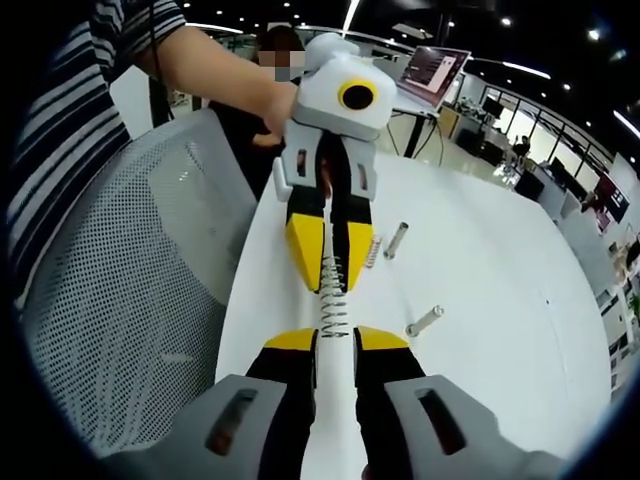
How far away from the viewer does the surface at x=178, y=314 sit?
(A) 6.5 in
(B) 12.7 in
(A) 6.5 in
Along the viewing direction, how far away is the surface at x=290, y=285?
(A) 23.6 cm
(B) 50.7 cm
(A) 23.6 cm
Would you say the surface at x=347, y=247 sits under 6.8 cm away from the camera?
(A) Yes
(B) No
(B) No
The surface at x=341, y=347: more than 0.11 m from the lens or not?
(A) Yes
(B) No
(A) Yes
